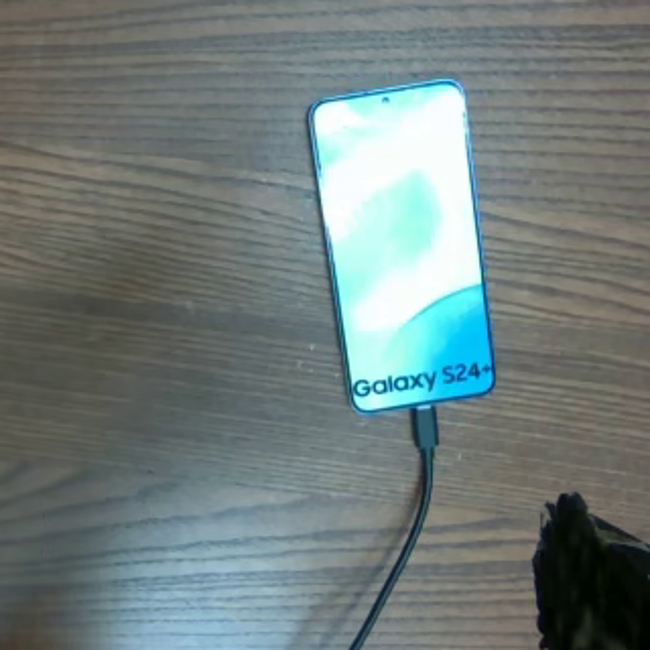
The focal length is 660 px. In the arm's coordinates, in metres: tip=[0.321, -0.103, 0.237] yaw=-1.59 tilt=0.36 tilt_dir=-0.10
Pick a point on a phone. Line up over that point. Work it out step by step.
Phone: pixel (391, 135)
Where the gripper would land: (221, 328)
Error right in the image ≈ 0.080 m
Error up in the image ≈ 0.097 m
Image right, in the arm's axes = (cos(yaw), sin(yaw)) = (cos(-1.59), sin(-1.59)) = (-0.019, -1.000)
Image up, in the arm's axes = (-sin(yaw), cos(yaw)) = (1.000, -0.019)
Move = error right · image right + error up · image up = 0.080 · (-0.019, -1.000) + 0.097 · (1.000, -0.019) = (0.095, -0.082) m
New position = tip + move = (0.321, -0.103) + (0.095, -0.082) = (0.416, -0.185) m
Length of the move = √(0.095² + (-0.082)²) = 0.125 m
Lined up to begin with (within 0.02 m)? 0.125 ≥ 0.02, so no
